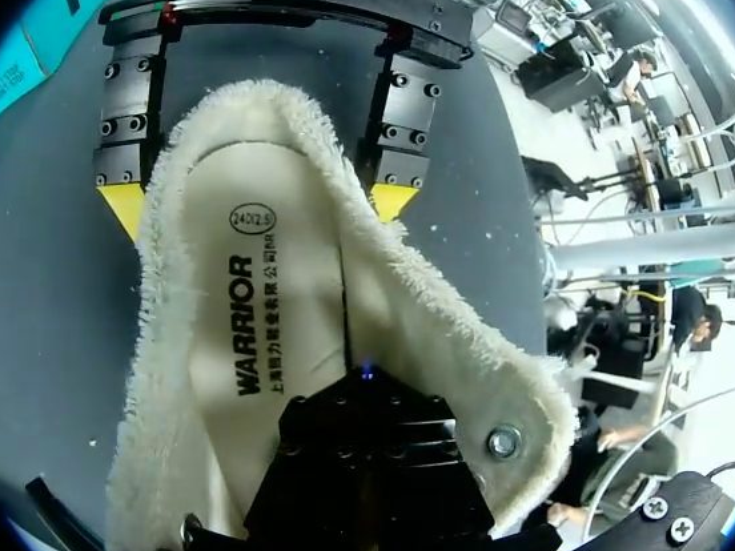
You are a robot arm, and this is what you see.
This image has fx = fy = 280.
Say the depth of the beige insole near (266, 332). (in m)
0.095 m
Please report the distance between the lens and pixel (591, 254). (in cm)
67.4 cm
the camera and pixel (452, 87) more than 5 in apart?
yes
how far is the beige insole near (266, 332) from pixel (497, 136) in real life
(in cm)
22.1 cm
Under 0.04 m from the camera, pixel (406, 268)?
no
